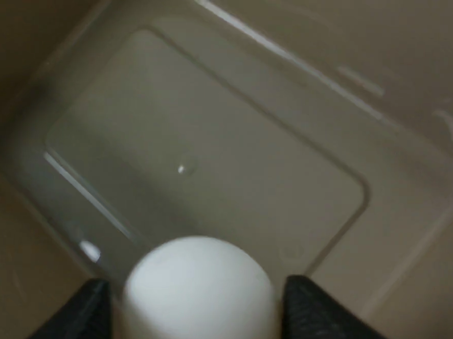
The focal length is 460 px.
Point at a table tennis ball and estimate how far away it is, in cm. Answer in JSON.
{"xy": [201, 301], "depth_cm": 10.2}
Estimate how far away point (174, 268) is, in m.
0.108
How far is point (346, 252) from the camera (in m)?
0.236
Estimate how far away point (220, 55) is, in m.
0.287
